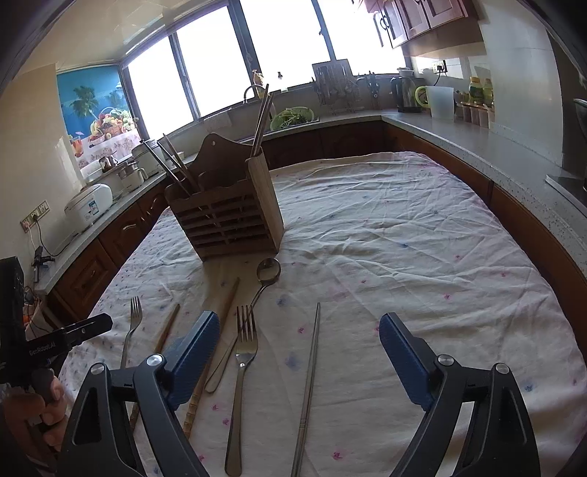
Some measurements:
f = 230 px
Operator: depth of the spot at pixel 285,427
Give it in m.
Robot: 0.140
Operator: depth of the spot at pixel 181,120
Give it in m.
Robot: 1.726
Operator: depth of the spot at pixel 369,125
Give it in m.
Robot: 1.051
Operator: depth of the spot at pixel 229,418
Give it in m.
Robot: 0.152
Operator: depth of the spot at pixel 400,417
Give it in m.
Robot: 0.123
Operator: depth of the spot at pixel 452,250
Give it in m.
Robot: 0.238
